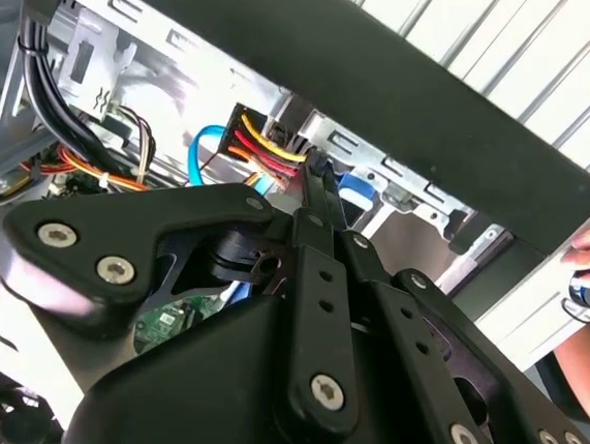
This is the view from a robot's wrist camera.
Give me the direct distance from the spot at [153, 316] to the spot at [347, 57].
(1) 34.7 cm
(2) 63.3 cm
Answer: 1
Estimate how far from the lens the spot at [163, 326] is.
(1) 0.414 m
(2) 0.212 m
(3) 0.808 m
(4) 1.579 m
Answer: 1
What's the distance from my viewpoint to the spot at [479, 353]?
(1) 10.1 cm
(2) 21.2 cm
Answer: 1
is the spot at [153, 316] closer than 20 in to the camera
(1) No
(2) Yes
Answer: 2
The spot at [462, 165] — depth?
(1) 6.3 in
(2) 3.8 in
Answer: 1
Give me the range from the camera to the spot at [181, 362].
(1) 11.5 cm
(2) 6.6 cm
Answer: 2
